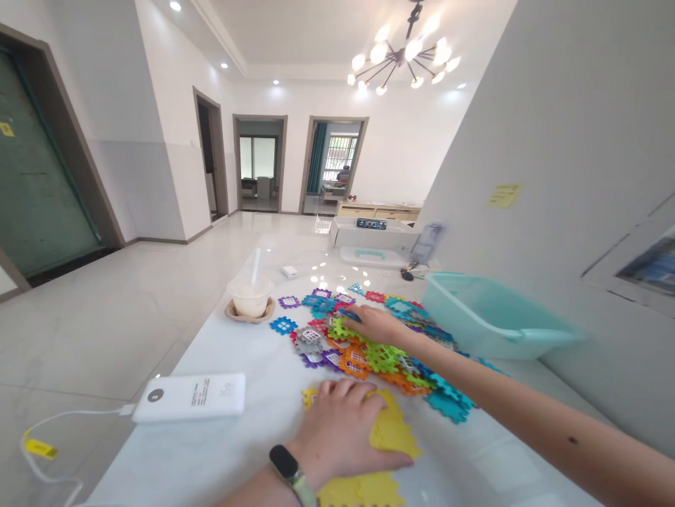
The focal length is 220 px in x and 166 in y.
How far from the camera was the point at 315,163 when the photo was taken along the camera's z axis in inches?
256.36

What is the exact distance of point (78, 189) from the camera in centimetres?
159.0

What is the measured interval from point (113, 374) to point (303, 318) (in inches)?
72.88

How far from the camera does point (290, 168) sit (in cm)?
380.7

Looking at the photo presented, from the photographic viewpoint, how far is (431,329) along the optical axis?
55.5 centimetres

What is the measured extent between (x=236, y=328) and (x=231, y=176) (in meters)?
4.199

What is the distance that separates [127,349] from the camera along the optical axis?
1.330 m

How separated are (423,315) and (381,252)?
1.506 feet

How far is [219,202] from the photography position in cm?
385.2

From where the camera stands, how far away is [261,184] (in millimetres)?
6392

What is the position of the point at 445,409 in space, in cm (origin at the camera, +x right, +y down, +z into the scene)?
(16.4, 32.6, 40.0)

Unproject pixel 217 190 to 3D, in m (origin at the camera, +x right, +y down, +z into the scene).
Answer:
(-2.246, -1.579, 3.691)

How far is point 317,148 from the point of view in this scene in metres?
6.556

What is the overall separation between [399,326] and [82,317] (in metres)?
2.272

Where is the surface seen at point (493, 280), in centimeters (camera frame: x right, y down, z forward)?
(37.1, 8.6, 65.1)

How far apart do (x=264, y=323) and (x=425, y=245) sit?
70.9 cm

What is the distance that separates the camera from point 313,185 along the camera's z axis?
765.0 cm

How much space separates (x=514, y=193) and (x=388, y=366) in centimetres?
62.5
